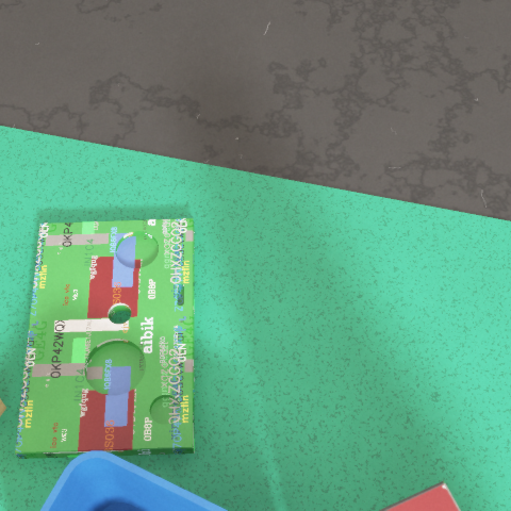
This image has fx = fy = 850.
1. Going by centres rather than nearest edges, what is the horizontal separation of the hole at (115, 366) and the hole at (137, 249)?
8cm
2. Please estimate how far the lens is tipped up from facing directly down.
30°
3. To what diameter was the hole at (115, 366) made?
3cm
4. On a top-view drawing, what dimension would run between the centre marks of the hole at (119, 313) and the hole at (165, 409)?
6cm
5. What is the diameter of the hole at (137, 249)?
3cm
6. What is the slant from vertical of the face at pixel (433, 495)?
89°
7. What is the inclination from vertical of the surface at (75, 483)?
0°
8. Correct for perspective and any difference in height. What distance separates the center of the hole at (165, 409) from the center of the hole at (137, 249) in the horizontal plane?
10cm
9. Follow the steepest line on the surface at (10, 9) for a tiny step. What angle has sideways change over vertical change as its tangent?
90°
